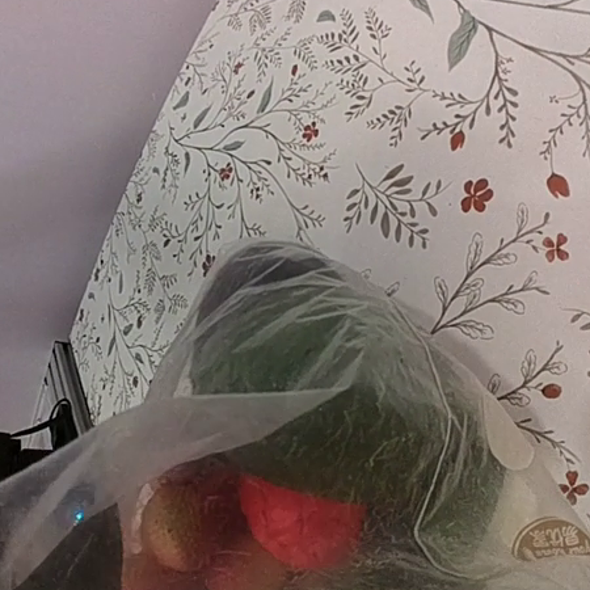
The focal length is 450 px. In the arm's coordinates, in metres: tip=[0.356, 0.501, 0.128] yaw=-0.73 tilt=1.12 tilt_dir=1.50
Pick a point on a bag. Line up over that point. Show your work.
Bag: pixel (311, 459)
Spot straight below the gripper: (427, 481)
Error right in the picture ≈ -0.027 m
Error up in the picture ≈ 0.012 m
Picture right, in the arm's axes = (cos(yaw), sin(yaw)) = (cos(-0.73), sin(-0.73)) = (0.745, -0.667)
Picture up, in the arm's axes = (-sin(yaw), cos(yaw)) = (0.667, 0.745)
Move = error right × picture right + error up × picture up = -0.027 × (0.745, -0.667) + 0.012 × (0.667, 0.745) = (-0.012, 0.027) m
New position = tip + move = (0.356, 0.501) + (-0.012, 0.027) = (0.344, 0.528) m
Distance to move = √((-0.012)² + 0.027²) = 0.030 m
Lined up to begin with (within 0.02 m)? 0.030 ≥ 0.02, so no
